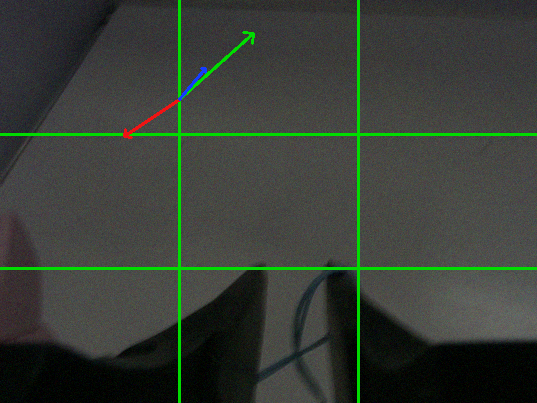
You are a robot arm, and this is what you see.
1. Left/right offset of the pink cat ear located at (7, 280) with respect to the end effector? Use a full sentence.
The side offset from the fingertips to the pink cat ear located at (7, 280) works out to 0.107 metres left.
